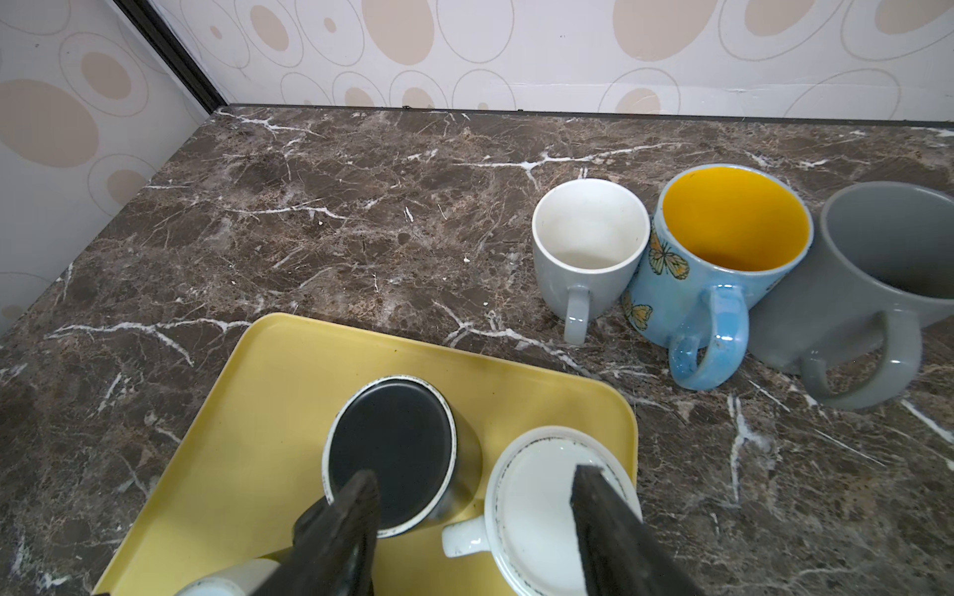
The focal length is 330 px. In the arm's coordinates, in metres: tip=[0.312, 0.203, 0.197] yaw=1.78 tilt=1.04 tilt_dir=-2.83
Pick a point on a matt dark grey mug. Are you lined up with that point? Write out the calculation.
Matt dark grey mug: at (869, 288)
Going straight down, the gripper lands at: (505, 501)
Gap right in the image ≈ 0.204 m
Gap up in the image ≈ 0.089 m
Image right, in the arm's axes = (cos(yaw), sin(yaw)) = (cos(1.78), sin(1.78)) = (-0.208, 0.978)
Image up, in the arm's axes = (-sin(yaw), cos(yaw)) = (-0.978, -0.208)
Move = gap right · image right + gap up · image up = 0.204 · (-0.208, 0.978) + 0.089 · (-0.978, -0.208) = (-0.129, 0.181) m
New position = tip + move = (0.312, 0.203) + (-0.129, 0.181) = (0.183, 0.384) m
Length of the move = √((-0.129)² + 0.181²) = 0.222 m
Lined up (within 0.02 m)? 0.222 ≥ 0.02, so no
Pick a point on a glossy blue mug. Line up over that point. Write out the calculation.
Glossy blue mug: at (733, 230)
Going straight down, the gripper lands at: (505, 501)
Gap right in the image ≈ 0.182 m
Gap up in the image ≈ 0.165 m
Image right, in the arm's axes = (cos(yaw), sin(yaw)) = (cos(1.78), sin(1.78)) = (-0.208, 0.978)
Image up, in the arm's axes = (-sin(yaw), cos(yaw)) = (-0.978, -0.208)
Move = gap right · image right + gap up · image up = 0.182 · (-0.208, 0.978) + 0.165 · (-0.978, -0.208) = (-0.199, 0.144) m
New position = tip + move = (0.312, 0.203) + (-0.199, 0.144) = (0.113, 0.347) m
Length of the move = √((-0.199)² + 0.144²) = 0.246 m
Already lined up (within 0.02 m)? 0.246 ≥ 0.02, so no
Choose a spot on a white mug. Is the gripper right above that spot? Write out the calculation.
White mug: at (591, 218)
Going straight down, the gripper lands at: (505, 501)
Gap right in the image ≈ 0.080 m
Gap up in the image ≈ 0.183 m
Image right, in the arm's axes = (cos(yaw), sin(yaw)) = (cos(1.78), sin(1.78)) = (-0.208, 0.978)
Image up, in the arm's axes = (-sin(yaw), cos(yaw)) = (-0.978, -0.208)
Move = gap right · image right + gap up · image up = 0.080 · (-0.208, 0.978) + 0.183 · (-0.978, -0.208) = (-0.196, 0.040) m
New position = tip + move = (0.312, 0.203) + (-0.196, 0.040) = (0.116, 0.243) m
Length of the move = √((-0.196)² + 0.040²) = 0.200 m
Lined up (within 0.02 m)? 0.200 ≥ 0.02, so no
